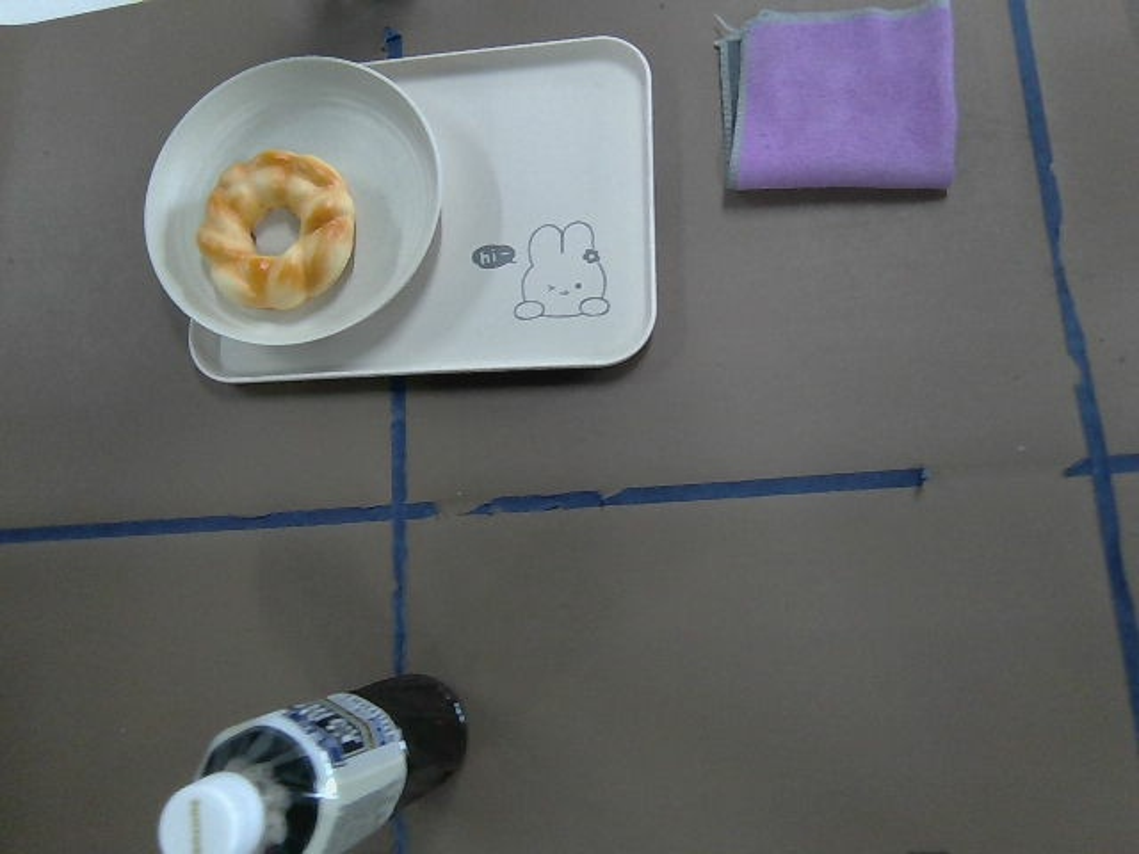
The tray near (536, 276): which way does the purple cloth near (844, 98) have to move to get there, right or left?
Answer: Left
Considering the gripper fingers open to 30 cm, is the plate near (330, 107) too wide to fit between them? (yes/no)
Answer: No
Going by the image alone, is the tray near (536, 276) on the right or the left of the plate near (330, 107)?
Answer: Right
